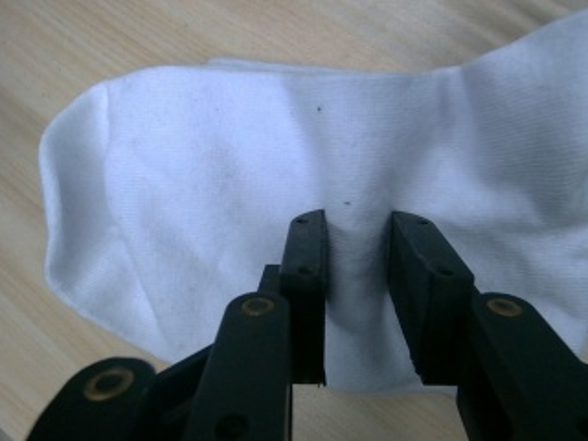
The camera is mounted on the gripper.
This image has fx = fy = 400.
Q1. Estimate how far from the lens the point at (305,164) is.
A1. Looks like 10.2 centimeters.

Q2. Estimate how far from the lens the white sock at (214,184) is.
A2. Looks like 11.3 centimeters.

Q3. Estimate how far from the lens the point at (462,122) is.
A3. Looks like 9.3 centimeters.

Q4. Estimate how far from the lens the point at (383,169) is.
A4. Looks like 9.5 centimeters.

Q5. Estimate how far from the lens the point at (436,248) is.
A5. Looks like 7.9 centimeters.

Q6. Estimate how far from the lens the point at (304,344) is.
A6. Looks like 7.4 centimeters.

